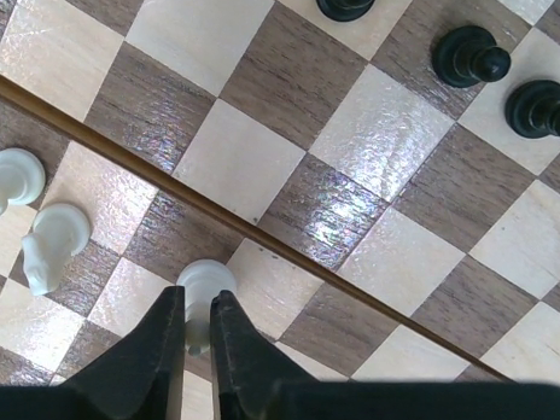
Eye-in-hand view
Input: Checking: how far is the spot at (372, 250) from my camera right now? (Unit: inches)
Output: 6.7
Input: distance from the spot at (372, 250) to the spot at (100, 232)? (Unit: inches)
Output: 3.4
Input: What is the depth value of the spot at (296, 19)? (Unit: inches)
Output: 5.7
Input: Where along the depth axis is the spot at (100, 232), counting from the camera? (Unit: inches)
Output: 6.4
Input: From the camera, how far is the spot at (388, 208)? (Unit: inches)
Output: 6.5
